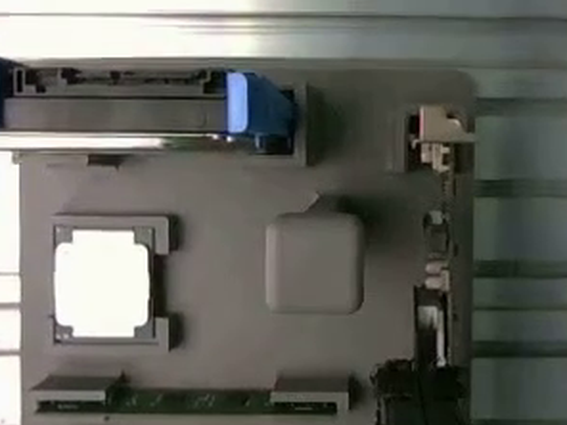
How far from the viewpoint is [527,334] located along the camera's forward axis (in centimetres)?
36.4

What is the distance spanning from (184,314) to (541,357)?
0.577ft

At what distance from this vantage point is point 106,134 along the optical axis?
0.222m

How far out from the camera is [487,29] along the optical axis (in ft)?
1.163

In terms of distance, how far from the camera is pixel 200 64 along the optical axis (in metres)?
0.374

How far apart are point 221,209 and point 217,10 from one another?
3.83 inches

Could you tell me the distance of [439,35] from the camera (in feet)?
1.174

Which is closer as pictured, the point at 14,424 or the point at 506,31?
the point at 506,31

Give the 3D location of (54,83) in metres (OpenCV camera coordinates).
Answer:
(-0.065, -0.037, 0.222)

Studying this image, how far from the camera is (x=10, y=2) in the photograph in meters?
0.383

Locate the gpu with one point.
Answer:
(431,320)

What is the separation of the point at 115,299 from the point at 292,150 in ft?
0.364

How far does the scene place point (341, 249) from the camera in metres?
0.225

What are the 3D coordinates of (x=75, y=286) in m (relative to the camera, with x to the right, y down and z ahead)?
(-0.095, 0.034, 0.365)

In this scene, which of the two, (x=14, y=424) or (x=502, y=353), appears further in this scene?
(x=14, y=424)

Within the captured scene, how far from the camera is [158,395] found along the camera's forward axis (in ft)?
1.213

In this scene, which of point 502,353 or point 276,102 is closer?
point 276,102

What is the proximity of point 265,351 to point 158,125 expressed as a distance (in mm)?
182
